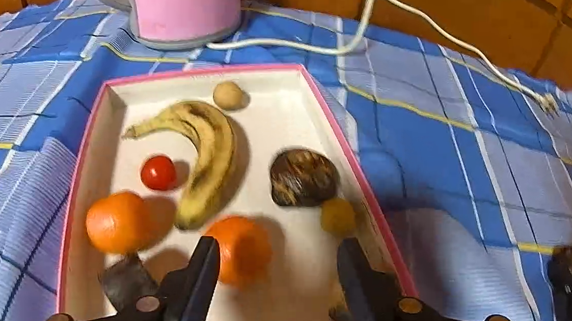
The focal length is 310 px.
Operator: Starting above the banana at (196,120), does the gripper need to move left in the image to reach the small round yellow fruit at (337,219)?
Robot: no
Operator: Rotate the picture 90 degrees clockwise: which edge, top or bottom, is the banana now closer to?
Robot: top
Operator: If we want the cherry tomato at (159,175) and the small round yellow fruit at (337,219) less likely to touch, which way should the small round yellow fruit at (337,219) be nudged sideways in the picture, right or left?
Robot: right
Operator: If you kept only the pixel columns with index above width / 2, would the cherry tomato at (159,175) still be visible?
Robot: no
